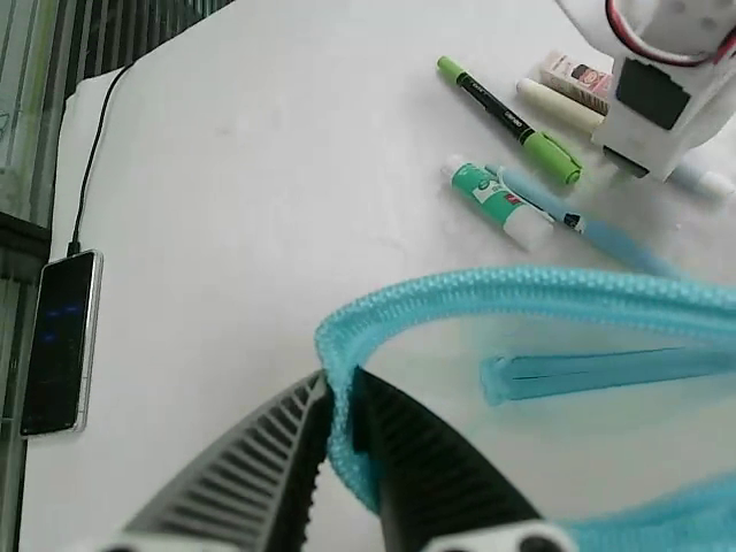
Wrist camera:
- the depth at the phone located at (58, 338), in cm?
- About 36.2 cm
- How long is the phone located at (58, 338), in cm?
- About 12.1 cm
